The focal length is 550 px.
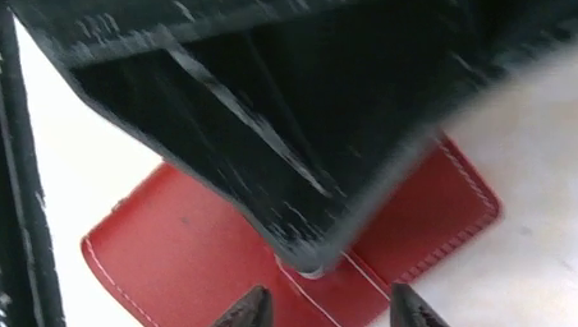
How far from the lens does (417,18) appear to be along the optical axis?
7.4cm

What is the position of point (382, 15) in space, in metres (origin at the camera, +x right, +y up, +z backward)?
(0.013, 0.020, -0.077)

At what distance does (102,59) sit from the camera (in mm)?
86

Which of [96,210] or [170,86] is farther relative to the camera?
[96,210]

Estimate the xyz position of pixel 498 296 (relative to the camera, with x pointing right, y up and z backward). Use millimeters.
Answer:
(70, -45, -176)

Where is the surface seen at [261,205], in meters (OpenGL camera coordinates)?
(-0.006, -0.009, -0.120)

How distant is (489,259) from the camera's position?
6.85 inches

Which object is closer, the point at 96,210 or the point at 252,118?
the point at 252,118

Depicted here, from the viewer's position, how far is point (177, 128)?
0.352 feet

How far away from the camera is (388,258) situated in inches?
6.09

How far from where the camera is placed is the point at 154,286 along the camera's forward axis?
163 millimetres

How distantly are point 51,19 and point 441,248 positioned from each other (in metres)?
0.113

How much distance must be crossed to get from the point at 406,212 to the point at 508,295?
56 millimetres

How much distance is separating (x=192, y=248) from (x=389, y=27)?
4.04 inches

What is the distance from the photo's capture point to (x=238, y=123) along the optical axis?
106 millimetres

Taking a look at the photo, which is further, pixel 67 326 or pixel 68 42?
pixel 67 326

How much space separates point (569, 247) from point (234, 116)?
0.126m

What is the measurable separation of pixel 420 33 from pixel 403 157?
0.076 ft

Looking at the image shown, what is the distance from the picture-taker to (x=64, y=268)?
19.0 centimetres

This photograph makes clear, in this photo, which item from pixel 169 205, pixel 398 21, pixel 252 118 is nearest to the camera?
pixel 398 21

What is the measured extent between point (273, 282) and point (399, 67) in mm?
93

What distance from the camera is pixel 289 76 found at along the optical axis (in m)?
0.093

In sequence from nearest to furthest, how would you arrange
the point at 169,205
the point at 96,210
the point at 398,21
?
the point at 398,21 < the point at 169,205 < the point at 96,210
